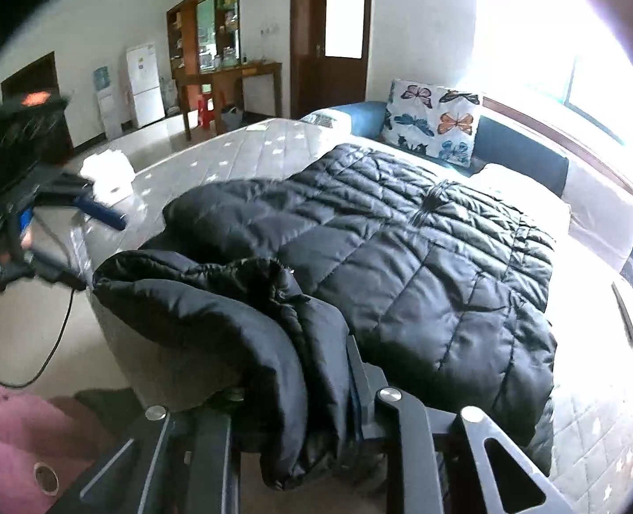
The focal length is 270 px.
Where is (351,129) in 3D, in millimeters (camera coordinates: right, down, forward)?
(207, -757, 1466)

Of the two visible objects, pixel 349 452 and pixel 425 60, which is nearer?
pixel 349 452

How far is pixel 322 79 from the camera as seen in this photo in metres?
2.212

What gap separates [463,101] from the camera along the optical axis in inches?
51.16

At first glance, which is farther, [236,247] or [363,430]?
[236,247]

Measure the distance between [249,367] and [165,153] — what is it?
10.447 feet

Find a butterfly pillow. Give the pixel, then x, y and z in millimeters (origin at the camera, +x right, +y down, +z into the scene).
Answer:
(435,123), at (756, -855, 1452)

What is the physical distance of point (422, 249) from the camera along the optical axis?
234 millimetres

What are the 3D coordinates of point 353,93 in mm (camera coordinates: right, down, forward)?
(330, -1459, 2083)

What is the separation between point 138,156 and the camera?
2503 millimetres

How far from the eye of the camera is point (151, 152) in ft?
8.410

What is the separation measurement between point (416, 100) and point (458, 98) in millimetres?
285

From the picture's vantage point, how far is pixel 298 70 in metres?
2.192

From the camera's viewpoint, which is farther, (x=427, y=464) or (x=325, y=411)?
(x=325, y=411)

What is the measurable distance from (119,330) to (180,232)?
132mm

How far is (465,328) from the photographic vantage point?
0.171 metres

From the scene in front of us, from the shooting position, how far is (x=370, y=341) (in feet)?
0.563

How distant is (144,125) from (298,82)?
254.3cm
